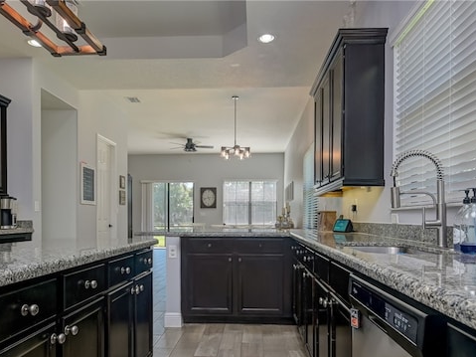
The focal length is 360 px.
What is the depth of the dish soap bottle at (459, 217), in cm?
156.6
